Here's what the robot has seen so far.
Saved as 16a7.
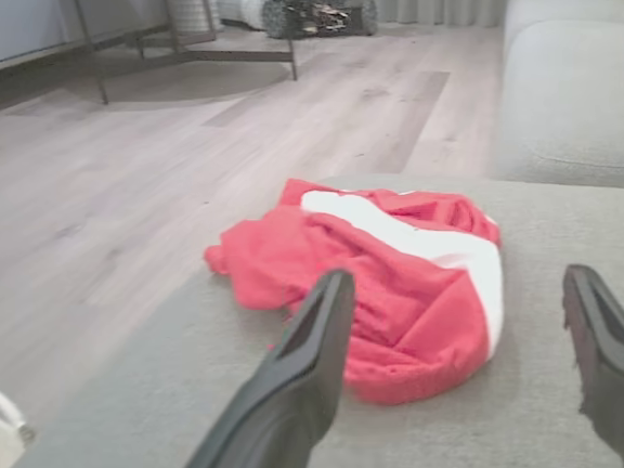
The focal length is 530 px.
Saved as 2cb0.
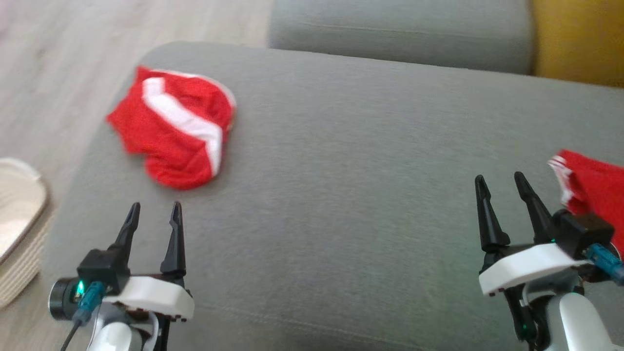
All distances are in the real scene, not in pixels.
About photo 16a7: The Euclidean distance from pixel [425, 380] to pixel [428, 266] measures 7.1 cm.
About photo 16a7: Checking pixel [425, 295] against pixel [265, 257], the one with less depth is pixel [425, 295].
